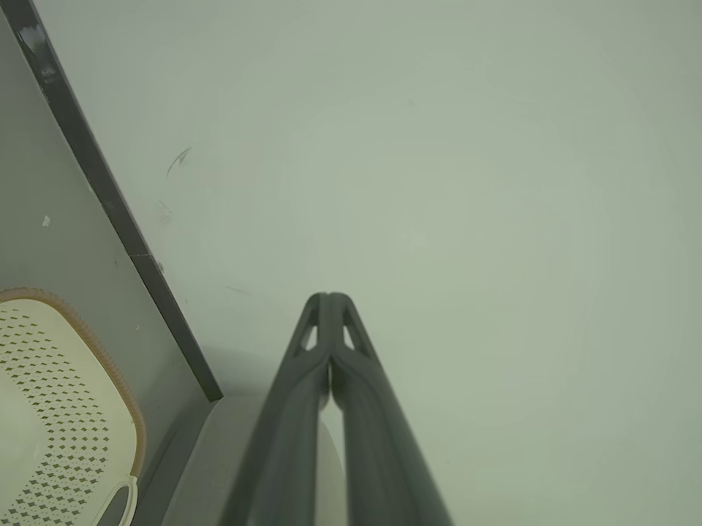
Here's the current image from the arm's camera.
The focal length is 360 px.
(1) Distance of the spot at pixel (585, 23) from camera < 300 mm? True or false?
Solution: False
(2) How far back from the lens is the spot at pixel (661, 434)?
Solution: 761 mm
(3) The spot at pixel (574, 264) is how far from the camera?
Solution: 571 mm
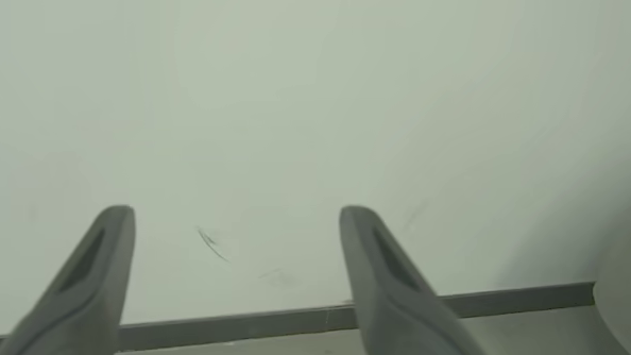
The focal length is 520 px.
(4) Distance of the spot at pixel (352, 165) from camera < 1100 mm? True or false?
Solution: True
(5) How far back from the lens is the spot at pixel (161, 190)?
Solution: 584 mm
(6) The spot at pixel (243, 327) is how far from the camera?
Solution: 725 mm
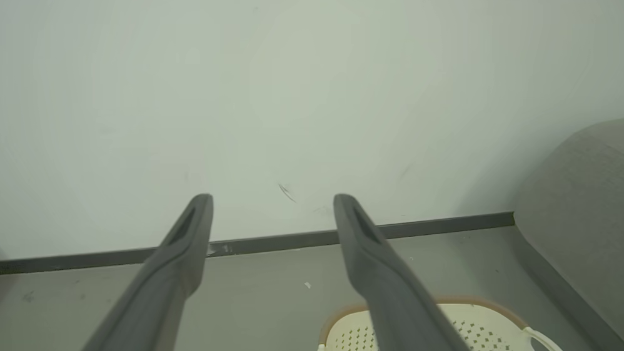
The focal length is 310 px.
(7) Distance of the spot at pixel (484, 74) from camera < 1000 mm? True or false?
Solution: True
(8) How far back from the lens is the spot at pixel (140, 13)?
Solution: 432 mm
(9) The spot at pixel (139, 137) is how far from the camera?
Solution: 547 mm
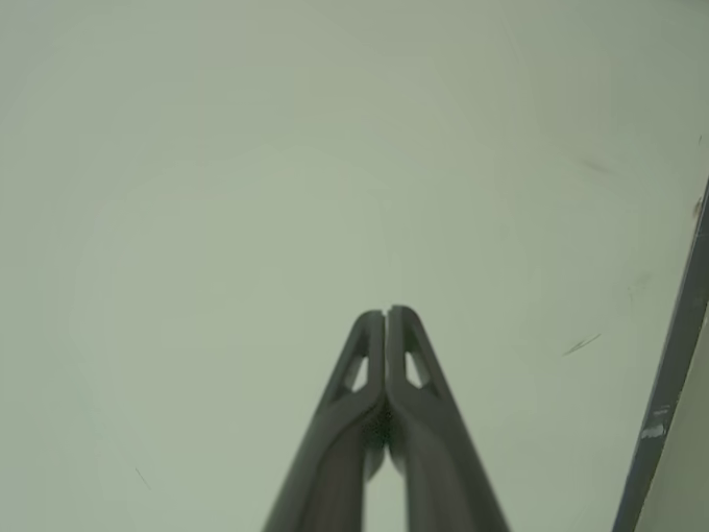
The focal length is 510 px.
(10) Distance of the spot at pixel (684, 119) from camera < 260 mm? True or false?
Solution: False
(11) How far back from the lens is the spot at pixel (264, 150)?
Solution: 525 mm
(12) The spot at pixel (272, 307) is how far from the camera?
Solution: 623 mm
